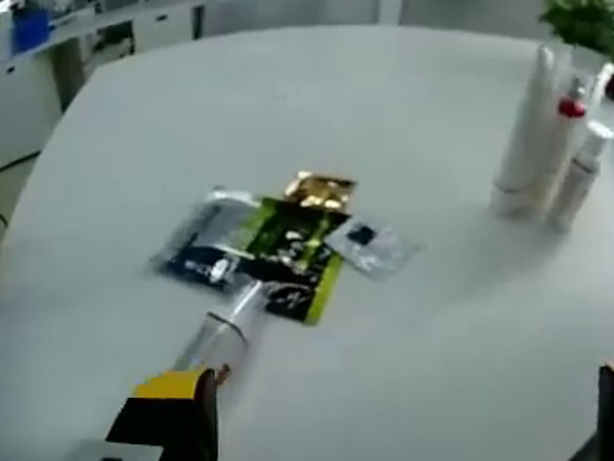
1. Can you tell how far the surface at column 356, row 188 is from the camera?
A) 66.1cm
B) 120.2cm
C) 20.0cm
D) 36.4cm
D
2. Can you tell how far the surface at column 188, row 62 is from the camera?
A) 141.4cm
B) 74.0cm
B
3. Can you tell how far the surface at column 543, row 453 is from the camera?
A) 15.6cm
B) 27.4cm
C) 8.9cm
A
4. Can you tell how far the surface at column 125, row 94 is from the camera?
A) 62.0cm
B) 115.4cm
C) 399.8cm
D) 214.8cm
A
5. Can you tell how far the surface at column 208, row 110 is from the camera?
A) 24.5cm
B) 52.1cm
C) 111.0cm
B
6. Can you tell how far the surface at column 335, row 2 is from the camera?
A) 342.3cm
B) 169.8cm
B
